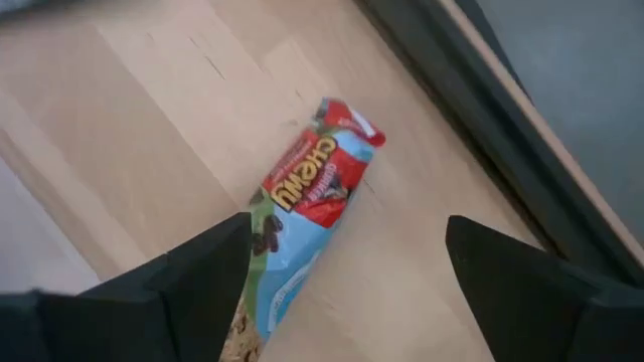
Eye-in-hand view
Depth reading at the spot at pixel 338,37? A rough figure will do. about 144 mm
If I drew a straight line from the spot at pixel 21,177 to the red bar @ 314,189, how long would it be? A rough figure will do. about 133 mm
Checking: how far is the red bar @ 314,189 from my camera right now? A rough figure will do. about 122 mm
I'm wondering how far the spot at pixel 437,313 is from the spot at pixel 463,286. A rough figure will do. about 59 mm
Which of the two, the spot at pixel 297,191 or the spot at pixel 128,254, is further from the camera? the spot at pixel 128,254
Of the spot at pixel 463,286 and the spot at pixel 437,313, which lies nearer to the camera? the spot at pixel 463,286
